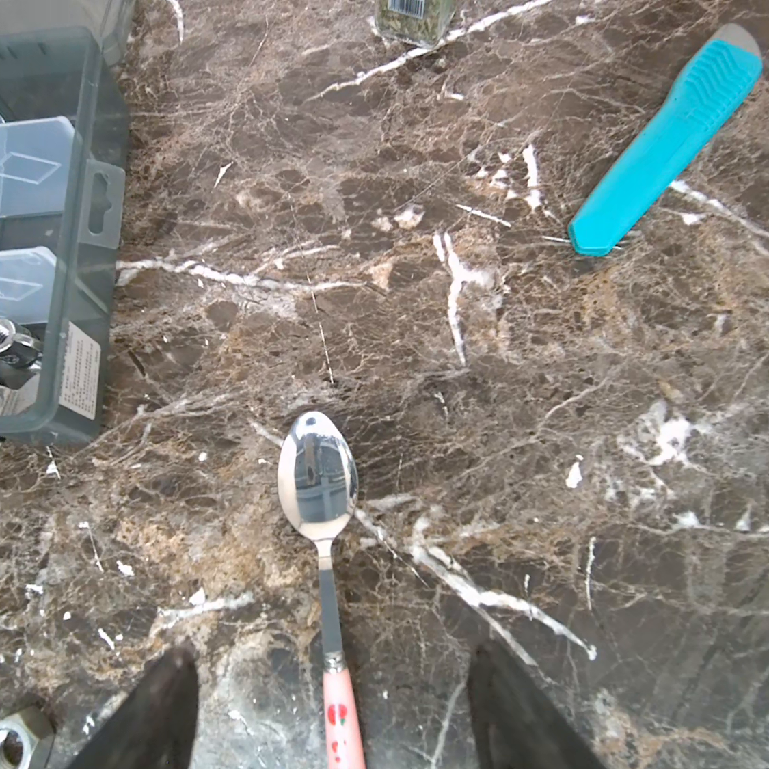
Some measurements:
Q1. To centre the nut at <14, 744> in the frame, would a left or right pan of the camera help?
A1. Left

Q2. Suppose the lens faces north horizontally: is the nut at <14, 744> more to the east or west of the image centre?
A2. West

